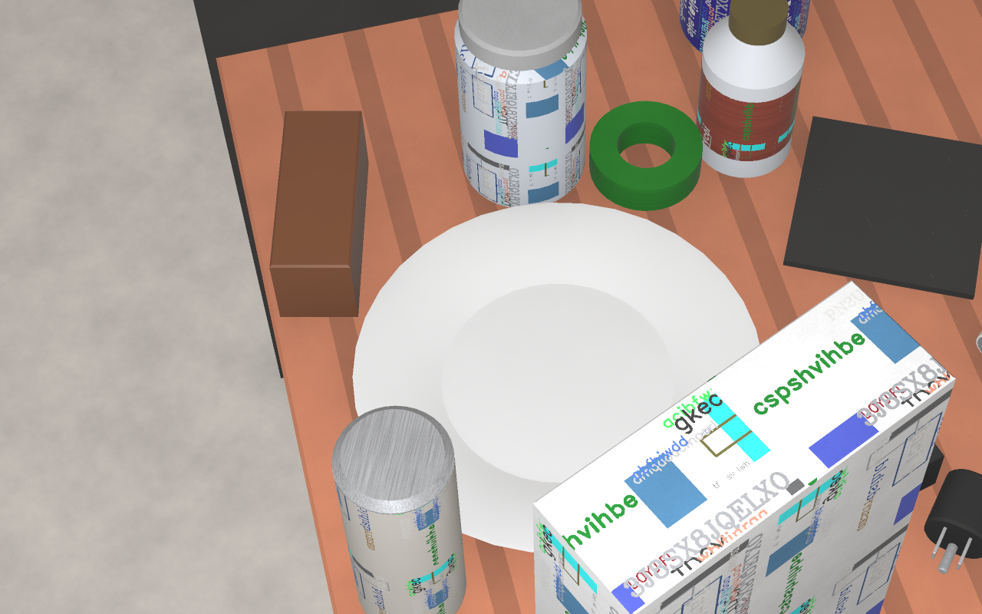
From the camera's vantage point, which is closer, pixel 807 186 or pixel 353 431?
pixel 353 431

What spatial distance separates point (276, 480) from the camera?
1903 millimetres

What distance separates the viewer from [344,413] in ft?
3.30

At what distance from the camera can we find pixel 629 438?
724mm

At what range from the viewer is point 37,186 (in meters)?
2.11

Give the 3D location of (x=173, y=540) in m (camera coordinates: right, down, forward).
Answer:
(-0.304, 0.224, 1.871)

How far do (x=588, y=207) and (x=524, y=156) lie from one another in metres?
0.05

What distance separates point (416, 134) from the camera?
3.626ft

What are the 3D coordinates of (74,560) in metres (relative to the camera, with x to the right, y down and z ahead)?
(-0.398, 0.242, 1.863)

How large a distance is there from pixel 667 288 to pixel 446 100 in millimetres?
183

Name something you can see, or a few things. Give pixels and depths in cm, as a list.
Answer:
- tile [889,208]: 106.2 cm

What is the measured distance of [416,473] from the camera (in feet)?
2.73

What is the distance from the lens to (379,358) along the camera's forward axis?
100.8 cm

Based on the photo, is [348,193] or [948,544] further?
[348,193]

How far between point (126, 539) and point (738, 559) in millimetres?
1244

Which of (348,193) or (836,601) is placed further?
(348,193)

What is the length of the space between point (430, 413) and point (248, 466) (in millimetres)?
946

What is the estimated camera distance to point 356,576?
0.91 m
